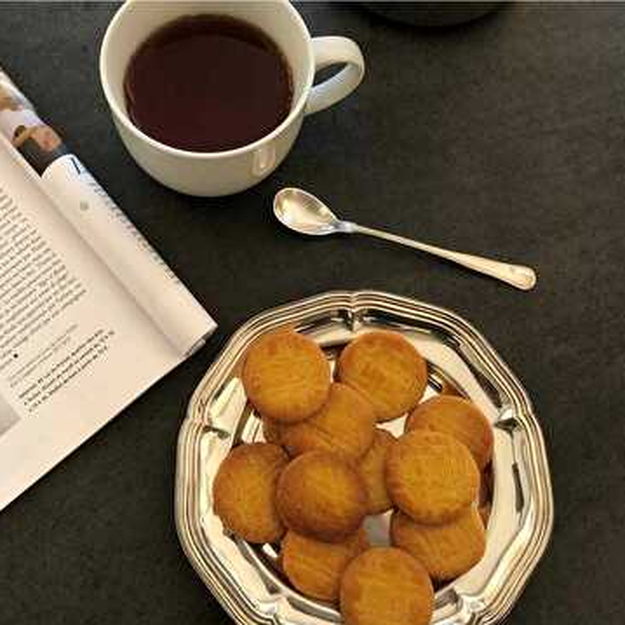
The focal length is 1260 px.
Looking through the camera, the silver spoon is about 0.633 m away.
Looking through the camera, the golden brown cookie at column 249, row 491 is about 0.588 m away.
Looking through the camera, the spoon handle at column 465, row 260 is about 0.631 m away.
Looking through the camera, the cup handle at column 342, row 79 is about 0.596 m away.
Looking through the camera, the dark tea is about 0.606 m away.
